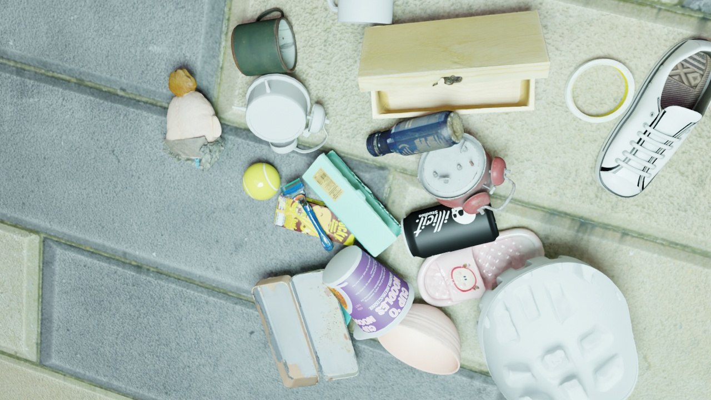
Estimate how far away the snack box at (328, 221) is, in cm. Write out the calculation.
Edges: (274, 215), (355, 239)
Actual size across the line of sight ≈ 15.0 cm
Size in pixels = √((355 - 274)² + (239 - 215)²) = 84 px
Focal length ≈ 510 px
Distance = focal length × actual size / size in pixels = 510 × 15.0 / 84 = 91.1 cm
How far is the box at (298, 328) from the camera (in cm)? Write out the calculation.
Edges: (279, 276), (315, 384)
Actual size across the line of sight ≈ 20.6 cm
Size in pixels = √((315 - 279)² + (384 - 276)²) = 114 px
Distance = focal length × actual size / size in pixels = 510 × 20.6 / 114 = 92.2 cm
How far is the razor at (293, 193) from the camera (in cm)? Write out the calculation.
Edges: (292, 180), (328, 251)
Actual size across the line of sight ≈ 13.7 cm
Size in pixels = √((328 - 292)² + (251 - 180)²) = 80 px
Distance = focal length × actual size / size in pixels = 510 × 13.7 / 80 = 87.3 cm
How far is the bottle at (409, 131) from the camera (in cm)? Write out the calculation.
Edges: (366, 147), (463, 125)
Actual size across the line of sight ≈ 15.5 cm
Size in pixels = √((463 - 366)² + (147 - 125)²) = 99 px
Distance = focal length × actual size / size in pixels = 510 × 15.5 / 99 = 79.8 cm
